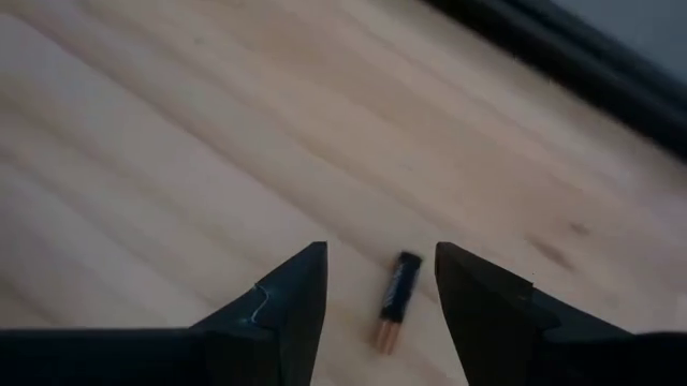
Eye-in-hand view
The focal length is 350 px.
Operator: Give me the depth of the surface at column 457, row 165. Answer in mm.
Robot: Depth: 172 millimetres.
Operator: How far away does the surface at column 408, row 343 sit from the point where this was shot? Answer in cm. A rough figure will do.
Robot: It's 15 centimetres away.
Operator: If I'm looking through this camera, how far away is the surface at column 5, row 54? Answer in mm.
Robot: The surface at column 5, row 54 sits about 168 millimetres away.
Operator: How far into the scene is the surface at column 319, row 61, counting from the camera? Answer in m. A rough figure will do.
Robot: Around 0.18 metres.
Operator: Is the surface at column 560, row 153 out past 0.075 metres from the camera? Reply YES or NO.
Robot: YES
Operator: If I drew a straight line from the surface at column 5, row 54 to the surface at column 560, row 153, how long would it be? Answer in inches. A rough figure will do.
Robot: It comes to 11 inches.
